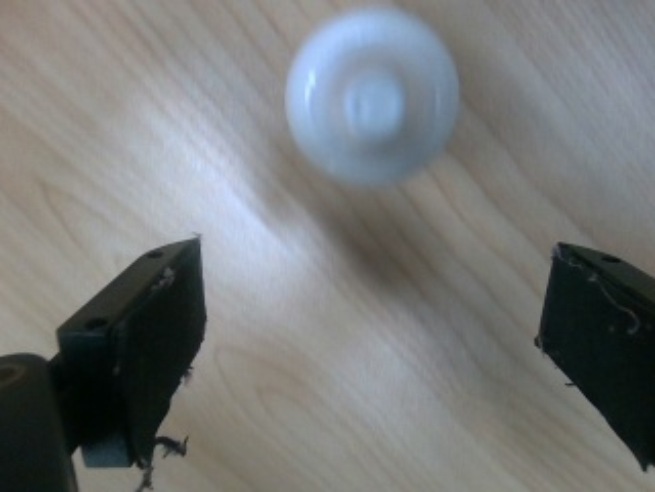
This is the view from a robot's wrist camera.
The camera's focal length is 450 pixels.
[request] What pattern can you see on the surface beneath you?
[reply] Light wood grain
[request] The blurred round cap at [371, 97] — depth?
[reply] 4.9 in.
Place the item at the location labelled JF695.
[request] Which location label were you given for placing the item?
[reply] Location JF695
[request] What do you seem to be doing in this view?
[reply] I seem to be positioning my open gripper near a round whitish object on a wooden surface.
[request] Give me the range from the camera to the spot at [351, 89].
[reply] 4.8 in.
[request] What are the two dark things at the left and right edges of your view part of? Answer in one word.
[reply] Gripper
